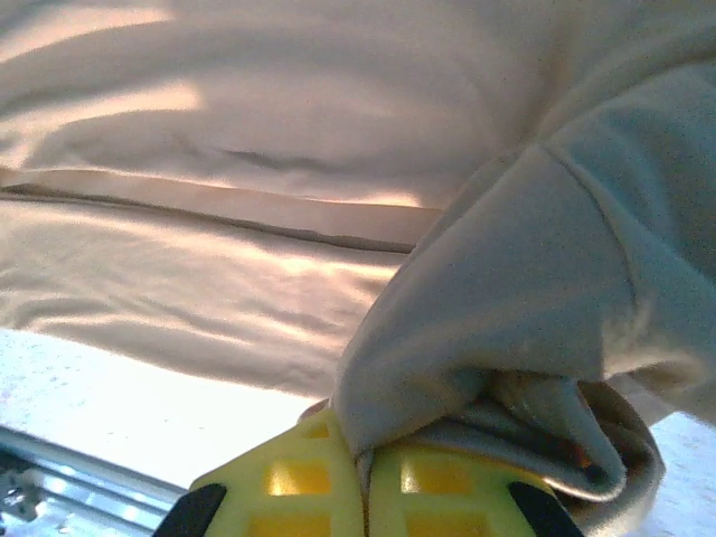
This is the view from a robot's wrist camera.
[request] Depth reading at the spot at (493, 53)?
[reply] approximately 165 mm
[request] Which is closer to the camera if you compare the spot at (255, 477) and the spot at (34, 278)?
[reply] the spot at (255, 477)
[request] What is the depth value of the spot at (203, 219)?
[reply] approximately 230 mm
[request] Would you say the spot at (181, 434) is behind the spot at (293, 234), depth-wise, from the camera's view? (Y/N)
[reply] Y
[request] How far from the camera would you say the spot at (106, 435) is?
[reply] approximately 327 mm
